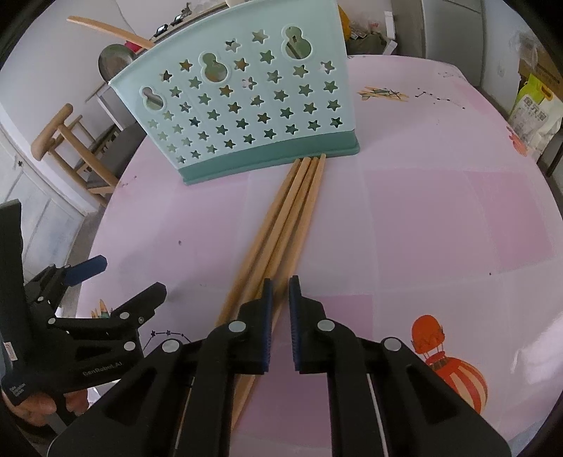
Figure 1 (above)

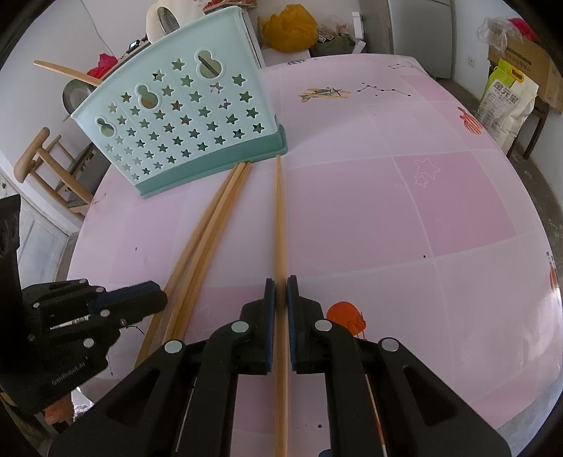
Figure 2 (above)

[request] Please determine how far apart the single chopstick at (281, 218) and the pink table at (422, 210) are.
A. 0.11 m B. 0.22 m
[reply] A.
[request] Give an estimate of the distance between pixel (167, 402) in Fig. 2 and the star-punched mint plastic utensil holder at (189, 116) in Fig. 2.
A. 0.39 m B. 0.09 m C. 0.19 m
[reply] C.
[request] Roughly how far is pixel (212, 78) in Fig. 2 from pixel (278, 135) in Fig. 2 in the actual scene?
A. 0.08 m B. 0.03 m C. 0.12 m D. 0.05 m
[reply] A.
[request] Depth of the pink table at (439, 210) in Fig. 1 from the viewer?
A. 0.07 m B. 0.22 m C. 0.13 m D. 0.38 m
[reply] C.
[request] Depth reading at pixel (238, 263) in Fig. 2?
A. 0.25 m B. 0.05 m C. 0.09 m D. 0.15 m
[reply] D.
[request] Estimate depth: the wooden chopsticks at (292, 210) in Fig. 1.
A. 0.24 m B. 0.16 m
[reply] B.
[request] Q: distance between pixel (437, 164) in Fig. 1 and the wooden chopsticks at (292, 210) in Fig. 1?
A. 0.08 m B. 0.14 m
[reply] B.
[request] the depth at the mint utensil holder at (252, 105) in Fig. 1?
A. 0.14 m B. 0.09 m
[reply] A.
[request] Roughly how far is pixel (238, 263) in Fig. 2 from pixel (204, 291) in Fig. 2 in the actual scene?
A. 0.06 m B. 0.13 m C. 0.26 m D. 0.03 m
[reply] D.
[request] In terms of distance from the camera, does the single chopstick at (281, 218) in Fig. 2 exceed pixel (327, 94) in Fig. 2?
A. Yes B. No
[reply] B.
